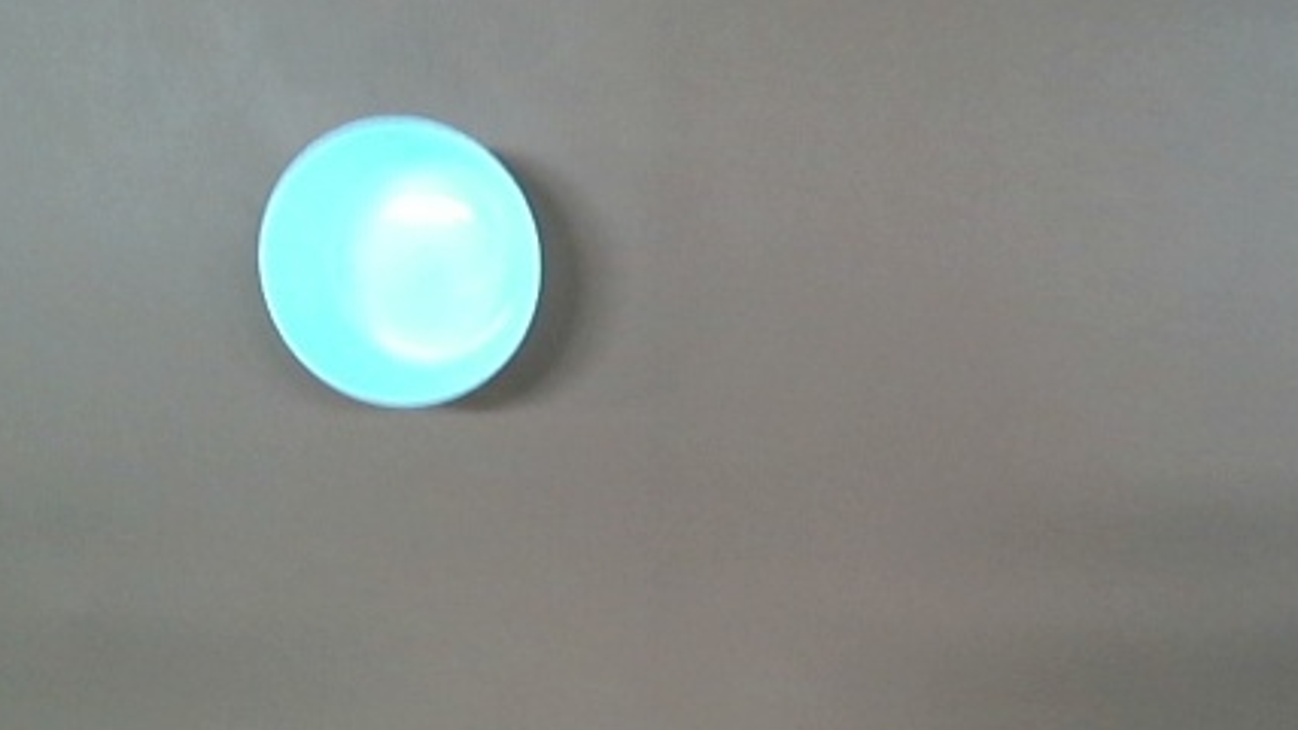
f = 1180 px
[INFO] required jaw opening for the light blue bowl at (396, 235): 12 cm
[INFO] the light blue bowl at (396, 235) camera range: 52 cm
